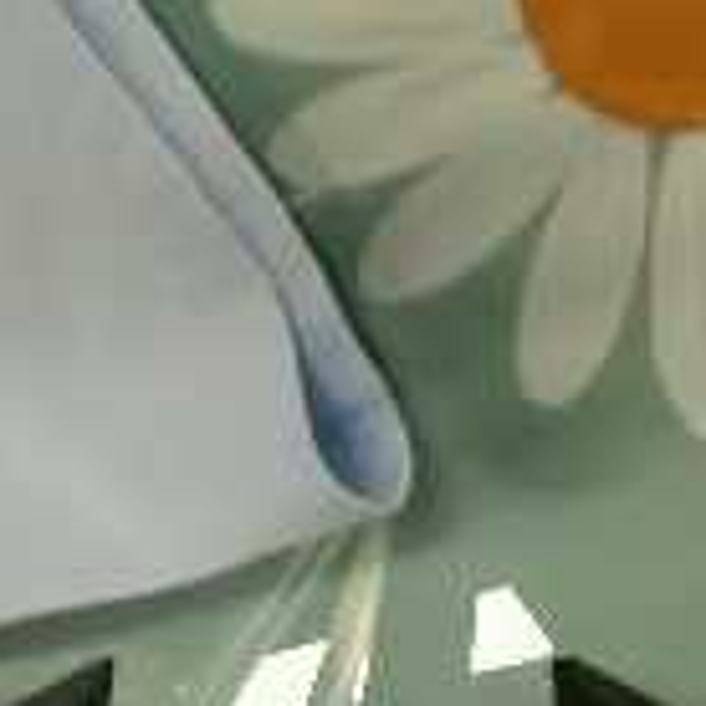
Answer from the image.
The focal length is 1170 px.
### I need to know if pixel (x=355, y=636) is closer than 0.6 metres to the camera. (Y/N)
Y

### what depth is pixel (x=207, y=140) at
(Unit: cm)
That's 18.6 centimetres.

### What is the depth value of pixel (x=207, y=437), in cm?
Its depth is about 21.5 centimetres.

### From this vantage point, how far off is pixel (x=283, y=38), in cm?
Somewhere near 17.5 centimetres.

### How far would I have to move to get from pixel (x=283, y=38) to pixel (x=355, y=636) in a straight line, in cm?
It's about 11.7 centimetres.

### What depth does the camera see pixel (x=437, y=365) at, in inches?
Maybe 7.6 inches.

